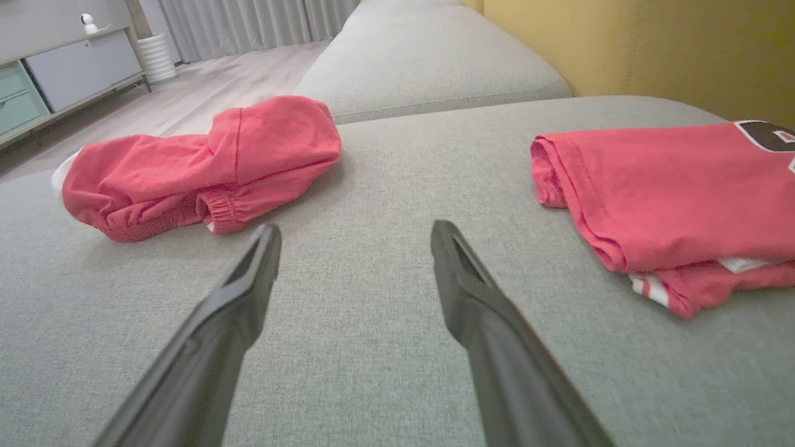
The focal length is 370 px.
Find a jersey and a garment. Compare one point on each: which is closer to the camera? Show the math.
Jersey: pixel (692, 196), depth ≈ 23.4 cm
Garment: pixel (198, 167), depth ≈ 29.0 cm
Depths: 23.4 < 29.0
Answer: jersey
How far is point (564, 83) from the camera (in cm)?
64.6
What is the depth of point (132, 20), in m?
3.120
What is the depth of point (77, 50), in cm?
231.7
